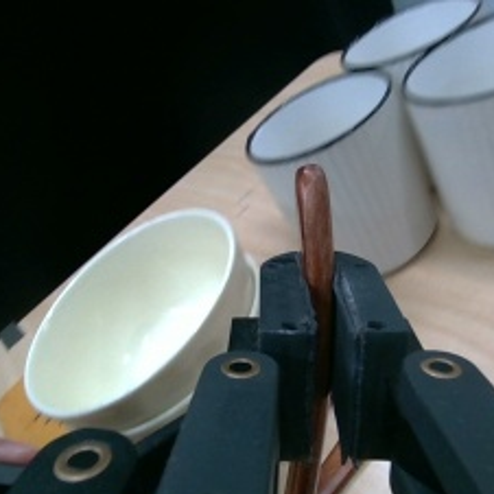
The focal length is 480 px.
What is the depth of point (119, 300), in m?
0.277
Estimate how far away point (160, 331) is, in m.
0.279
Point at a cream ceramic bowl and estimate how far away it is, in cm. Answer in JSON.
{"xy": [134, 326], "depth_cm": 27.9}
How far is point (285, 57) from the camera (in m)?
1.646
